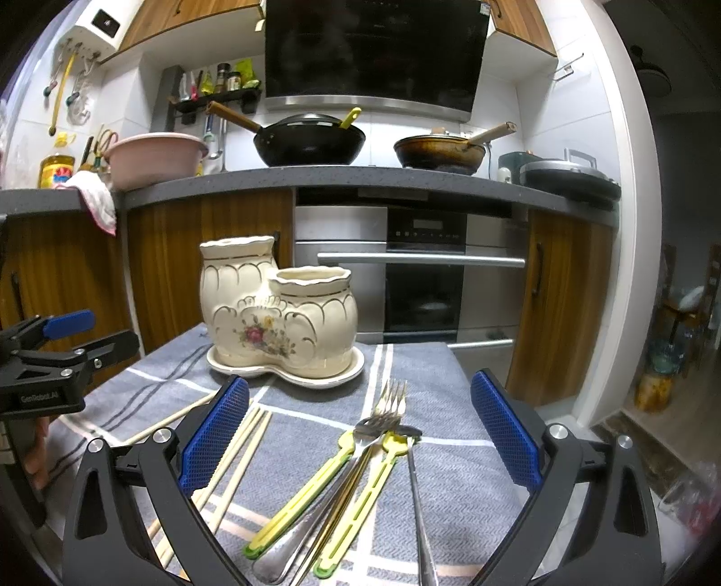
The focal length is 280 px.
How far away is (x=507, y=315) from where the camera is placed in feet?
2.224

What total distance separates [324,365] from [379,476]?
124 millimetres

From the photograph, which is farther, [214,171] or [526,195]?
[214,171]

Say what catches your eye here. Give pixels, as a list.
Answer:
- forks (379, 424)

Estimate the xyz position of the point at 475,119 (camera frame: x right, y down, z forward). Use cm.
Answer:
(54.5, -85.3, 105.1)

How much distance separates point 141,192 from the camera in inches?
18.73

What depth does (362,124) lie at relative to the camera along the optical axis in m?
1.034

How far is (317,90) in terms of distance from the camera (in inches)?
35.48

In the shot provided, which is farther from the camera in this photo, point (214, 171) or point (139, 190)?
point (214, 171)

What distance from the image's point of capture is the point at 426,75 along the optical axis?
85.9cm

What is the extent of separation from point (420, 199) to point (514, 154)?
0.656 meters

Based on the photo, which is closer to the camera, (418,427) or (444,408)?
(418,427)

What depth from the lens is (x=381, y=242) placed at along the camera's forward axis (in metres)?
0.598

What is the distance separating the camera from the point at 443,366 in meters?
0.326

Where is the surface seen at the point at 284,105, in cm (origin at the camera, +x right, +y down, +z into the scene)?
(-33.0, -81.9, 94.5)

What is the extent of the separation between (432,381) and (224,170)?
1174mm

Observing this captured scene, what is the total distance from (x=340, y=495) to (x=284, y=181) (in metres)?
0.540

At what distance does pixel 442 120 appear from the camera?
3.442 ft
